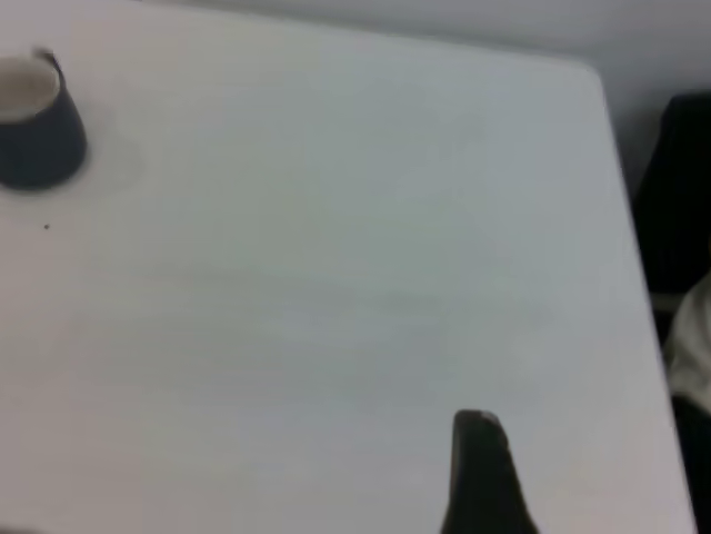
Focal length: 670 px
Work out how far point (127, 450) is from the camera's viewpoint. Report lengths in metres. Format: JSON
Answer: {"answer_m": 0.475}
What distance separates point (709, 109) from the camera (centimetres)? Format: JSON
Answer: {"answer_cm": 72.7}
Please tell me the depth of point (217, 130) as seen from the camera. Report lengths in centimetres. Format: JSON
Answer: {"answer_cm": 64.7}
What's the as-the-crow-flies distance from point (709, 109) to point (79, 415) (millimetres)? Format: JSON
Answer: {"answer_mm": 682}
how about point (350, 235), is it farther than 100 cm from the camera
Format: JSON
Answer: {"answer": false}
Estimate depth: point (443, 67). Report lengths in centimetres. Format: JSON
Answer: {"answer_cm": 72.8}
